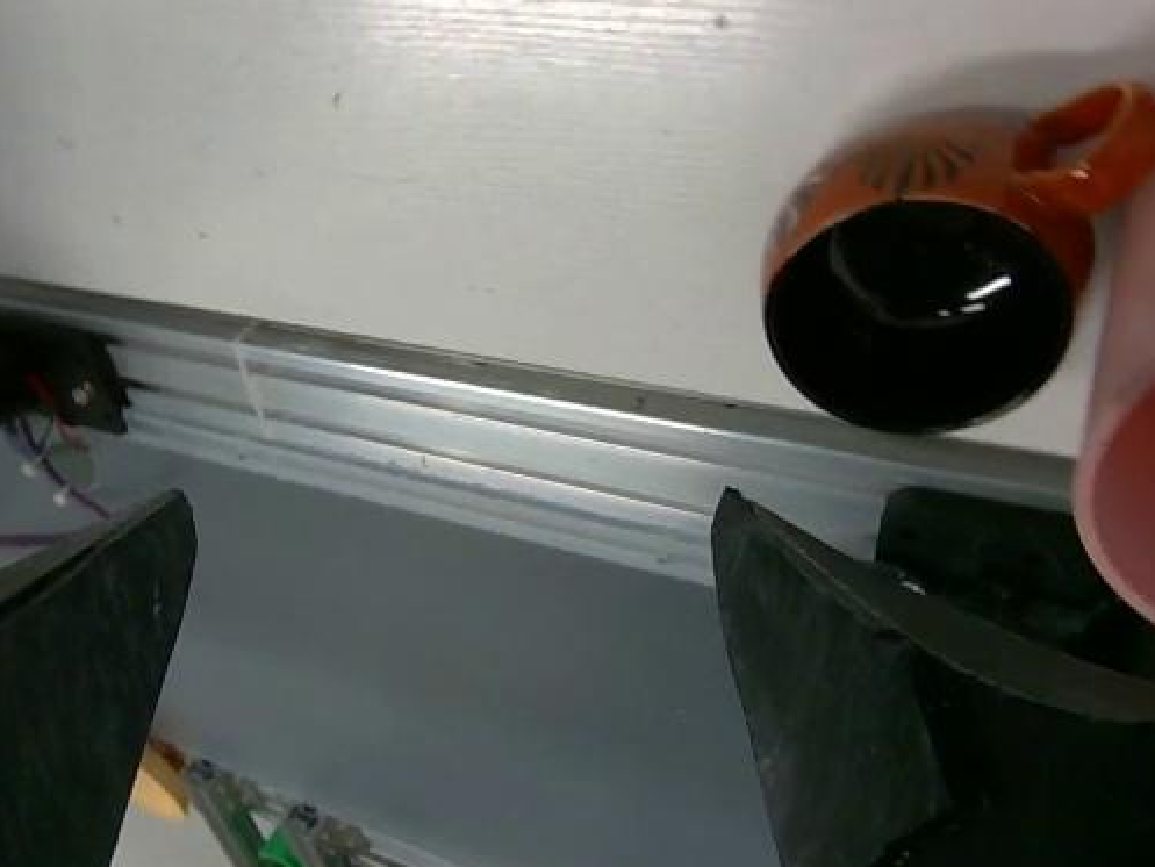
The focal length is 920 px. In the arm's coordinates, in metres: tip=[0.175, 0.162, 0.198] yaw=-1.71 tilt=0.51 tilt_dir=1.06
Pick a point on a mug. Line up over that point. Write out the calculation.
Mug: at (930, 256)
Spot straight below the gripper: (758, 111)
Offset right in the image ≈ 0.059 m
Offset up in the image ≈ -0.026 m
Image right, in the arm's axes = (cos(yaw), sin(yaw)) = (cos(-1.71), sin(-1.71)) = (-0.139, -0.990)
Image up, in the arm's axes = (-sin(yaw), cos(yaw)) = (0.990, -0.139)
Move = offset right × image right + offset up × image up = 0.059 × (-0.139, -0.990) + (-0.026) × (0.990, -0.139) = (-0.034, -0.055) m
Target = tip + move = (0.175, 0.162) + (-0.034, -0.055) = (0.141, 0.107) m
Distance to move = √((-0.034)² + (-0.055)²) = 0.065 m
Lined up to begin with (within 0.02 m)? 0.065 ≥ 0.02, so no
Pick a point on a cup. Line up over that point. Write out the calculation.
Cup: at (1142, 468)
Spot straight below the gripper: (758, 111)
Offset right in the image ≈ 0.107 m
Offset up in the image ≈ -0.015 m
Image right, in the arm's axes = (cos(yaw), sin(yaw)) = (cos(-1.71), sin(-1.71)) = (-0.139, -0.990)
Image up, in the arm's axes = (-sin(yaw), cos(yaw)) = (0.990, -0.139)
Move = offset right × image right + offset up × image up = 0.107 × (-0.139, -0.990) + (-0.015) × (0.990, -0.139) = (-0.030, -0.104) m
Target = tip + move = (0.175, 0.162) + (-0.030, -0.104) = (0.145, 0.058) m
Distance to move = √((-0.030)² + (-0.104)²) = 0.108 m
Lined up to begin with (within 0.02 m)? 0.108 ≥ 0.02, so no
